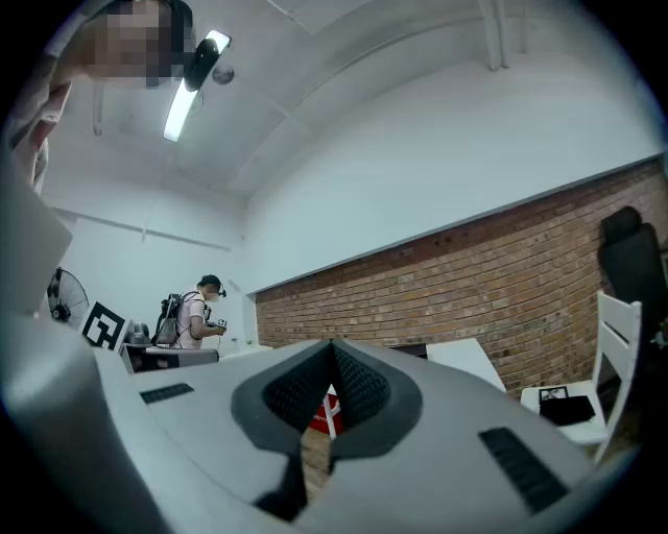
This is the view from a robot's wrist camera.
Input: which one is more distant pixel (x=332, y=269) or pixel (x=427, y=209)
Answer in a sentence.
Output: It's pixel (x=332, y=269).
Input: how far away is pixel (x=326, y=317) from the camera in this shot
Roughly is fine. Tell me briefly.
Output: 1331 millimetres, roughly.
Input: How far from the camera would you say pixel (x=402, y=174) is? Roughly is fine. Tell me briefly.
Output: 961 millimetres.
